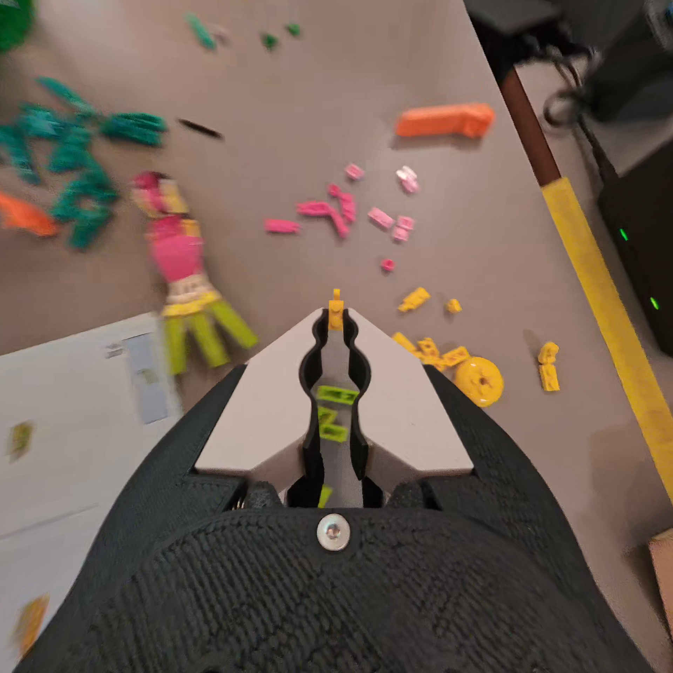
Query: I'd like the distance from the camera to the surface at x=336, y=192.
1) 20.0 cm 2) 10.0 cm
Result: 1
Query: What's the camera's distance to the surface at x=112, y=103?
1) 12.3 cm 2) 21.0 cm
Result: 2
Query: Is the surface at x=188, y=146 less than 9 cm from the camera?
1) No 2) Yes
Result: 1
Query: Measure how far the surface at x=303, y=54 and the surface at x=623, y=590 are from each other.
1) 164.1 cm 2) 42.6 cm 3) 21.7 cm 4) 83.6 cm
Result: 2
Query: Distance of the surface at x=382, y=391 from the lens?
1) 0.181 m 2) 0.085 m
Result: 2
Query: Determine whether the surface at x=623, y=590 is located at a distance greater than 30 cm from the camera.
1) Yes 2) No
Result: 2
